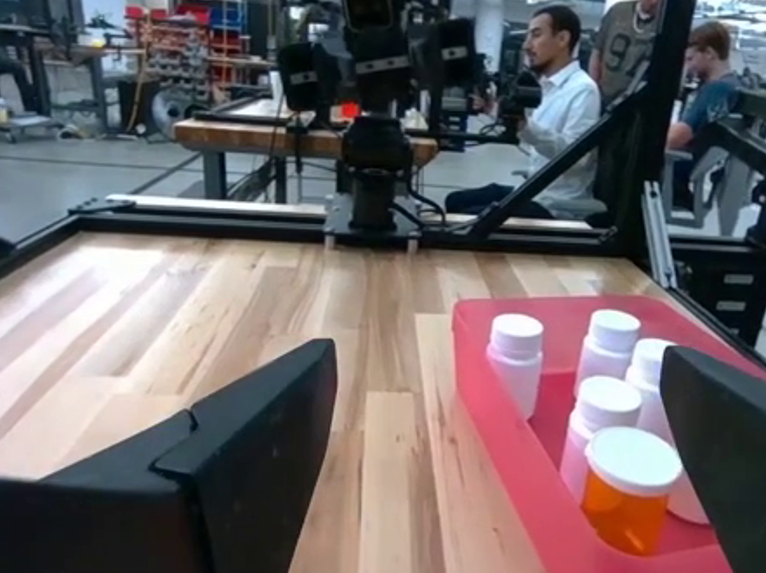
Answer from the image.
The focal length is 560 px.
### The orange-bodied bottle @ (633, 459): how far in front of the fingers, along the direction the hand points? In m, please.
0.139 m.

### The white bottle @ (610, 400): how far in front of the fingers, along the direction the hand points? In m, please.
0.186 m.

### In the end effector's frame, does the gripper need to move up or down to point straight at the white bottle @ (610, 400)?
Down.

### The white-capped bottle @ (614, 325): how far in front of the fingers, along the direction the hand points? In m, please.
0.267 m.

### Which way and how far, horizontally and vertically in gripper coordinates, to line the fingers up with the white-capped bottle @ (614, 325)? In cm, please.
Right 10.0 cm / down 11.4 cm.

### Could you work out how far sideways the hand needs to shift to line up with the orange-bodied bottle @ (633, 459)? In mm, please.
Right 78 mm.

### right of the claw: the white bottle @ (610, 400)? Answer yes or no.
Yes.

